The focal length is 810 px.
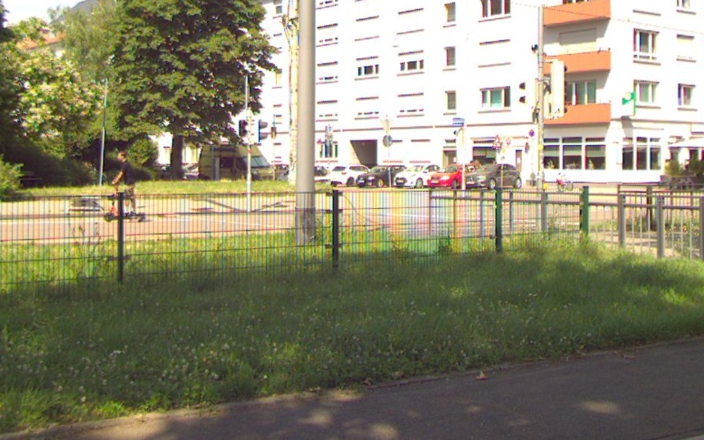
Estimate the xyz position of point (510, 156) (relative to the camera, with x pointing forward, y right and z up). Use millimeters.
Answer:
(51545, 9943, 3953)

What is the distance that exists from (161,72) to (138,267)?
32800 millimetres

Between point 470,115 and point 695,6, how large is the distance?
15.1 m

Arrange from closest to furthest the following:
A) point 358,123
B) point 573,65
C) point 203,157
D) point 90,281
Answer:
1. point 90,281
2. point 573,65
3. point 203,157
4. point 358,123

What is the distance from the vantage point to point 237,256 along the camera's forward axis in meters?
10.9

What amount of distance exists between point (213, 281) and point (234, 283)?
1.45ft

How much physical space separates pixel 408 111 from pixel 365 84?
4.65 metres

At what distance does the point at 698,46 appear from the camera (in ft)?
167

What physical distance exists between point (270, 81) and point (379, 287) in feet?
198

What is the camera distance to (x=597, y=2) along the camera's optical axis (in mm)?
45865

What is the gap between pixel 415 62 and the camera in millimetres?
56435

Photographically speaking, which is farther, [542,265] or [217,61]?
[217,61]

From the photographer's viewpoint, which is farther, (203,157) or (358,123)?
(358,123)

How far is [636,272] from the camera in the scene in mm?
9514

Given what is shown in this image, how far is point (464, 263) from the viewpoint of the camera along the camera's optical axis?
1012cm

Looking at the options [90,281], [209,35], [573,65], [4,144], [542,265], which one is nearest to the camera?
[90,281]

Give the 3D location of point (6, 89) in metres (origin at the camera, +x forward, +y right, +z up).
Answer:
(32.46, -14.36, 5.20)

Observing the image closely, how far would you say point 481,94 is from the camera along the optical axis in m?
53.3

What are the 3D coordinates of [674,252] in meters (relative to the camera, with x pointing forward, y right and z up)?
(10.48, 4.02, -0.38)

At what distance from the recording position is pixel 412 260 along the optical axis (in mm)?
10379

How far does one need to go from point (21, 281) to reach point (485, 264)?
5.28m

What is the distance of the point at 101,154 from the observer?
151 feet
